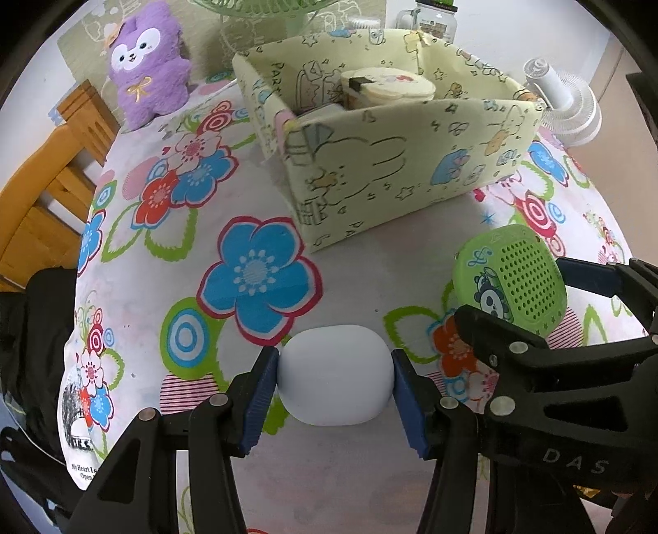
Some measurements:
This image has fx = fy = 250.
- how far away is point (294, 497) from the camera in this shot
- I'd say 4.5 inches.
- What's the distance from my viewpoint to point (540, 270)?
- Roughly 4.6 inches.
- Which is closer to the camera if you compare point (490, 345) and point (389, 185)?
- Point (490, 345) is the nearer one.
- Is point (199, 279) more remote from the camera than point (473, 452)? Answer yes or no.
- yes
- How far away from the viewer does point (493, 359) sit?
- Maybe 3.1 inches.
- dist point (294, 497) to point (473, 452)?
- About 4.9 inches, straight-line.
